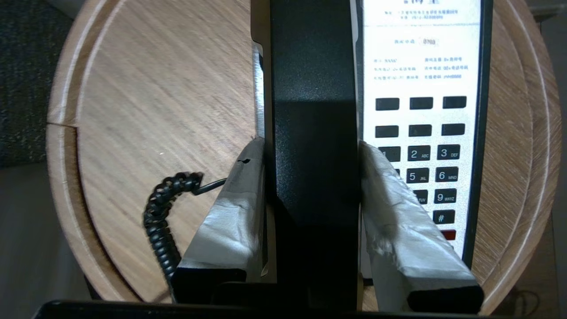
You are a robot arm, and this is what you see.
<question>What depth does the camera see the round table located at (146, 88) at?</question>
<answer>around 22.5 centimetres</answer>
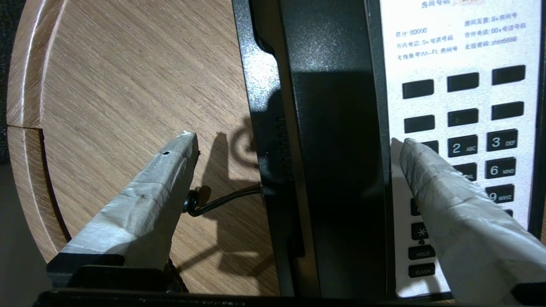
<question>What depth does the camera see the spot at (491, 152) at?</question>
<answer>around 13.6 centimetres</answer>
